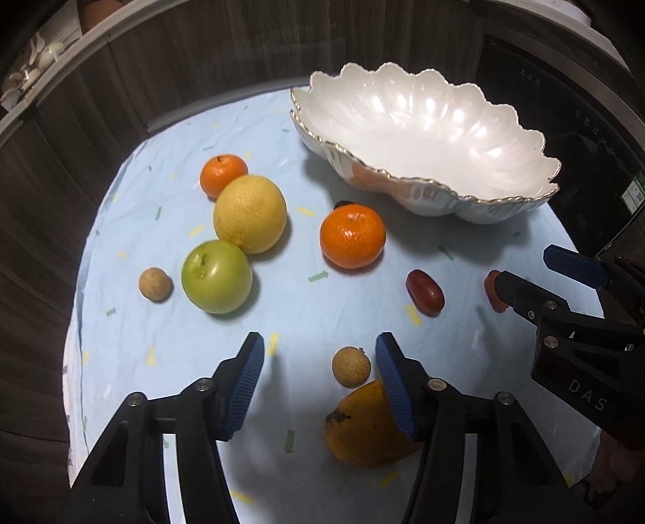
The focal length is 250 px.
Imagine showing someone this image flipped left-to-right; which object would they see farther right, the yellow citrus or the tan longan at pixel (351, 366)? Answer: the yellow citrus
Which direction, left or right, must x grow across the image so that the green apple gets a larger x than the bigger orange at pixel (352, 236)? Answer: left
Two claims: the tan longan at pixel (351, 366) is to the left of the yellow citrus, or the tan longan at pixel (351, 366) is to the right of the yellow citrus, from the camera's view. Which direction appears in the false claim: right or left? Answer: left
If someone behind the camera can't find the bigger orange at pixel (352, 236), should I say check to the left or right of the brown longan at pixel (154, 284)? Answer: right
